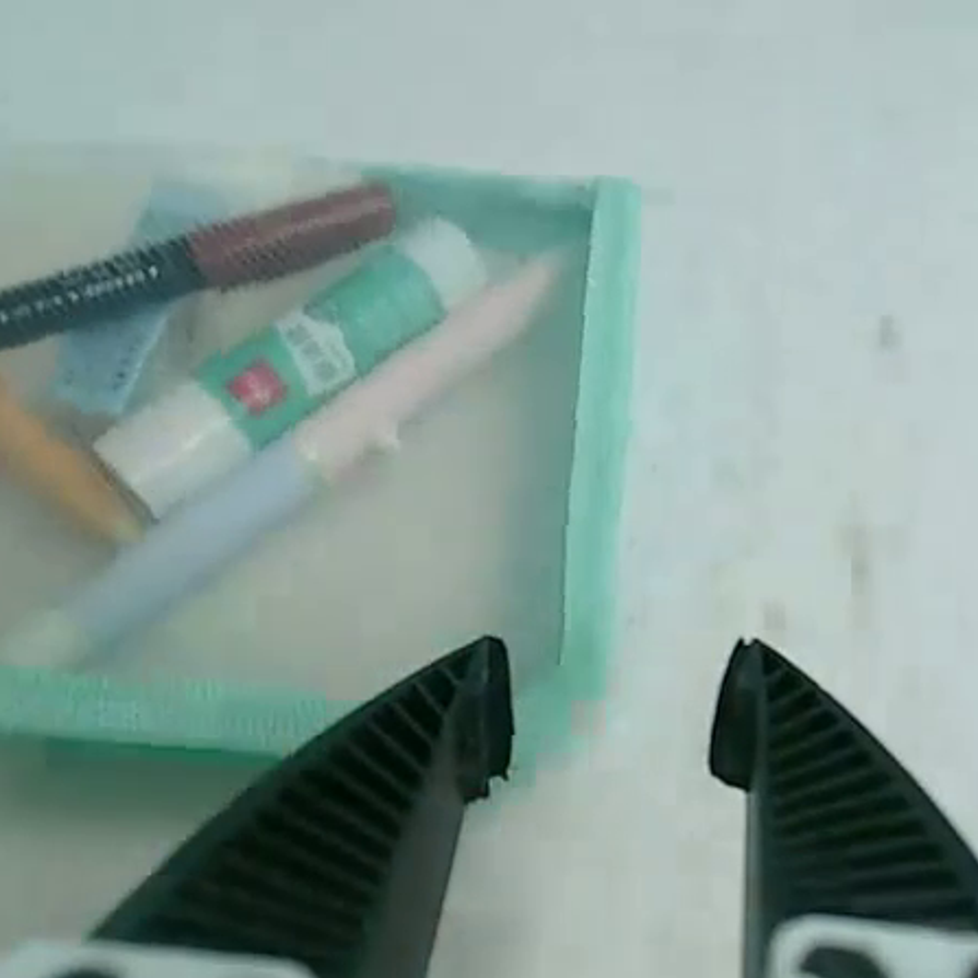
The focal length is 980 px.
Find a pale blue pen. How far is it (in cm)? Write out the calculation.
Pixel: (208, 530)
Edge pixels: (31, 666), (555, 275)
Size in pixels = sqrt((555 - 31)^2 + (666 - 275)^2) = 654 px
True size ≈ 14.3 cm
Depth = focal length * true size / size in pixels = 980 * 14.3 / 654 = 21.4 cm
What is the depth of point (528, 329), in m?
0.239
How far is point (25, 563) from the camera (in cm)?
20.7
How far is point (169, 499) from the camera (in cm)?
20.7
